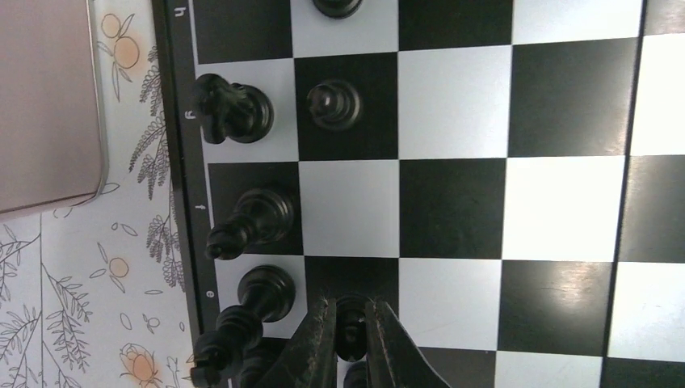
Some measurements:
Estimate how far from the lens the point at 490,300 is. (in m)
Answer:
About 0.111m.
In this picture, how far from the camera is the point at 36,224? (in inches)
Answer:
About 6.0in.
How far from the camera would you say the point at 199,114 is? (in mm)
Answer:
About 85mm.
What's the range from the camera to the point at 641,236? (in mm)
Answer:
About 101mm.
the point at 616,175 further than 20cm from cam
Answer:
No.
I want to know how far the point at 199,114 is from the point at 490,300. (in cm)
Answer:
About 10.2cm.
